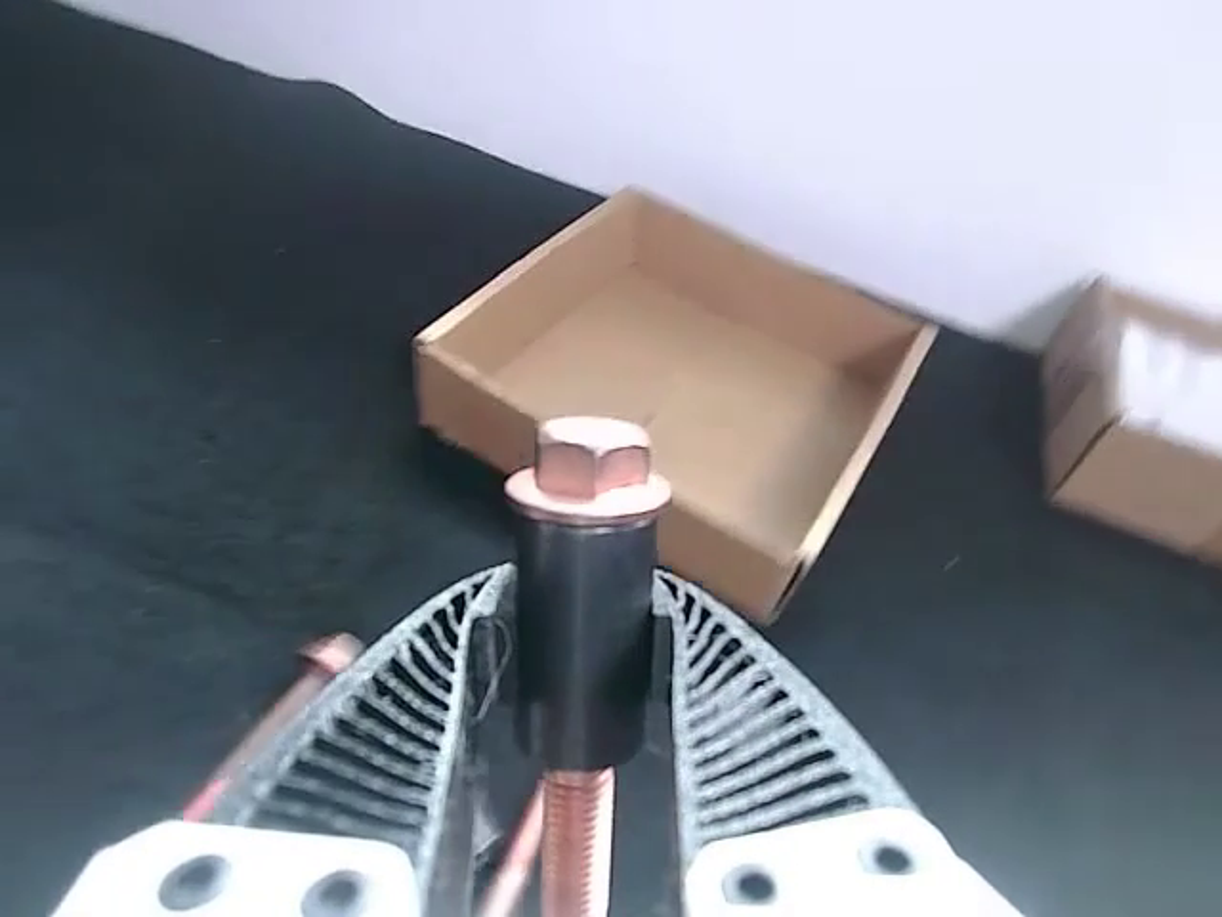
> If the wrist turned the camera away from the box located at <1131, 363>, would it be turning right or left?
left
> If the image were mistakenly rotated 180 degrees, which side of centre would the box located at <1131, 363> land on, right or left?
left
